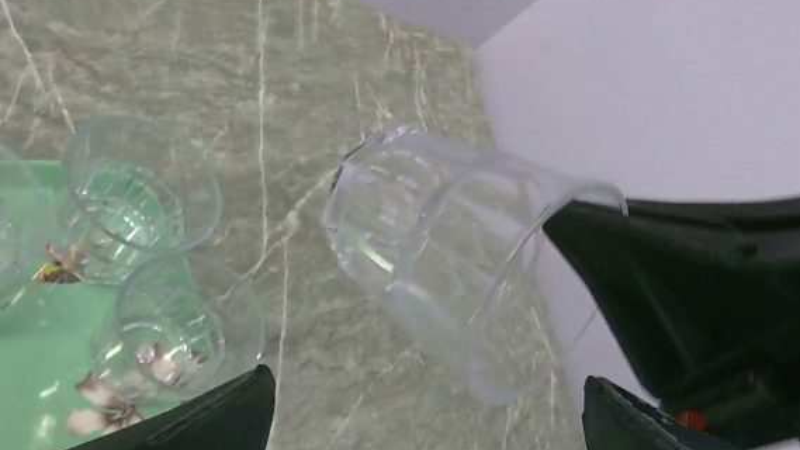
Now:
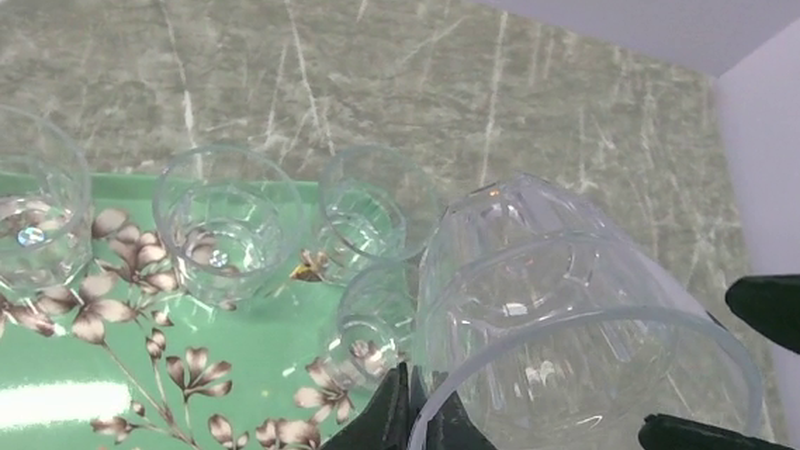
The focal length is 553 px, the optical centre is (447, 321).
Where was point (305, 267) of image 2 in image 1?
[55, 266]
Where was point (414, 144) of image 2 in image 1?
[175, 113]
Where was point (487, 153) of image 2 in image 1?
[262, 124]
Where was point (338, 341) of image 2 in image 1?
[116, 349]
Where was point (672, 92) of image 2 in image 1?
[438, 61]
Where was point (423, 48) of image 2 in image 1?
[171, 0]
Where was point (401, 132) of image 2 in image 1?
[157, 99]
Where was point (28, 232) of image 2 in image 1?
out of view
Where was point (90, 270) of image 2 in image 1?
out of view
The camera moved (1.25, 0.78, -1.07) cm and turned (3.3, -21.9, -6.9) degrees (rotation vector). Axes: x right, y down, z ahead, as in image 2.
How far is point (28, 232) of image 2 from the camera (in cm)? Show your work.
Match in image 1: out of view, so can't triangulate
Estimated depth ~ 34.4 cm
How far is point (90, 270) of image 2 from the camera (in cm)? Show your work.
Match in image 1: out of view, so can't triangulate
Estimated depth ~ 35.8 cm
